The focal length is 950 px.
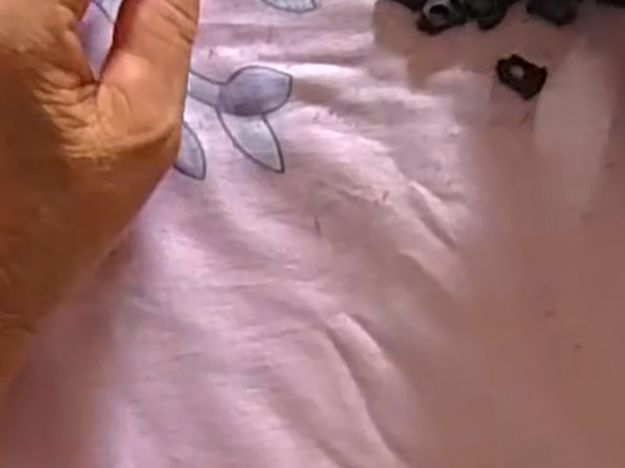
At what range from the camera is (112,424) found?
0.985 ft

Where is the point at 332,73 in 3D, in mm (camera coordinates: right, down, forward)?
(7, -52, 305)

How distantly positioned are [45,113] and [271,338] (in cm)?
10.5

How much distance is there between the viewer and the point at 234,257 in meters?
0.30

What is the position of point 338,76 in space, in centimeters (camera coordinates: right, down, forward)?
(0.9, -5.1, 30.5)

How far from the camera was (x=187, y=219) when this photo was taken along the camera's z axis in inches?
11.94

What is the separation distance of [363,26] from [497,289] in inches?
3.75

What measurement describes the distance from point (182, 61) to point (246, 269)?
7.3 centimetres

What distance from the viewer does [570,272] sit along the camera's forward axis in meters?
0.29

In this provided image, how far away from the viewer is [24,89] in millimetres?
229

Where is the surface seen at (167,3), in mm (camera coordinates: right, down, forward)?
(-40, -63, 260)

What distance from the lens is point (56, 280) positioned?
25.5cm

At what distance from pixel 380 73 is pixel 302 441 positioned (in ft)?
0.39

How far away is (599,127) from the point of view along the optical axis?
11.81 inches

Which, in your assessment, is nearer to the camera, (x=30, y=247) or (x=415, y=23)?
(x=30, y=247)

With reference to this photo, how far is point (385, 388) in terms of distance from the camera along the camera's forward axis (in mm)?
296

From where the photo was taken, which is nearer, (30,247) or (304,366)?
(30,247)

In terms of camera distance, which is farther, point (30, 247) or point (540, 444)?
point (540, 444)

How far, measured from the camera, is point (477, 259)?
295 millimetres

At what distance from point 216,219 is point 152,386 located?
56mm

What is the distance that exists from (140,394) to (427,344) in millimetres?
91
